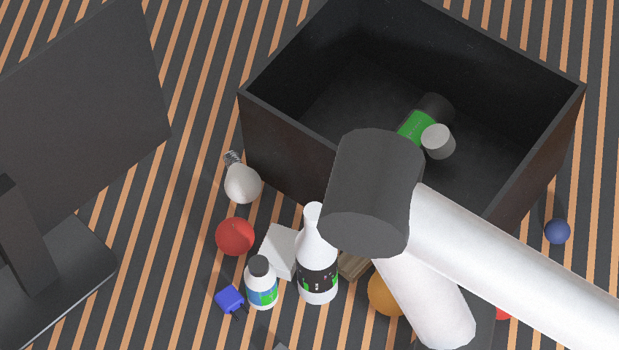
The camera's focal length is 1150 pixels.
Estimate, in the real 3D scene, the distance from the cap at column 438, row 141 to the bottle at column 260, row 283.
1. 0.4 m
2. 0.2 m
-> 1. 0.4 m
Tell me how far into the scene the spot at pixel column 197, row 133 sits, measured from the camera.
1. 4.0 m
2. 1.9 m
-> 2. 1.9 m
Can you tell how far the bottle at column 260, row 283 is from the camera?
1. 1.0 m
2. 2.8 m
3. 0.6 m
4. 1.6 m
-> 4. 1.6 m
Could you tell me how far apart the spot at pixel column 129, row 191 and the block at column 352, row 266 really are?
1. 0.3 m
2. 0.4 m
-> 2. 0.4 m
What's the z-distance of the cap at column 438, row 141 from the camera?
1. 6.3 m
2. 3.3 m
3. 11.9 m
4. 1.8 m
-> 4. 1.8 m
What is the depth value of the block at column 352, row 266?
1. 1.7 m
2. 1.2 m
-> 1. 1.7 m
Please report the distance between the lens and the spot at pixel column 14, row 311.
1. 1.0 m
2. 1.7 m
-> 2. 1.7 m
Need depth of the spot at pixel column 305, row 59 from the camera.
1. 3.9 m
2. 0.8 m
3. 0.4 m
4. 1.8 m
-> 4. 1.8 m
